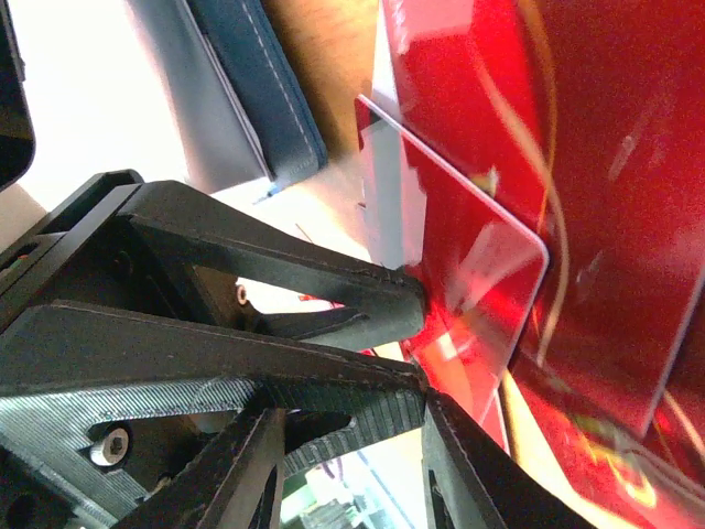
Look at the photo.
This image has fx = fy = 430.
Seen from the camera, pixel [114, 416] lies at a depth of 0.077 m.
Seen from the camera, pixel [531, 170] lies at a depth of 0.061 m.
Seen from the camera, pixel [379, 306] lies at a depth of 0.111 m.
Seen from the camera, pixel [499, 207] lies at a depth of 0.071 m.
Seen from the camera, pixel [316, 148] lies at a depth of 0.124 m.
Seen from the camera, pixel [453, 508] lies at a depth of 0.073 m.
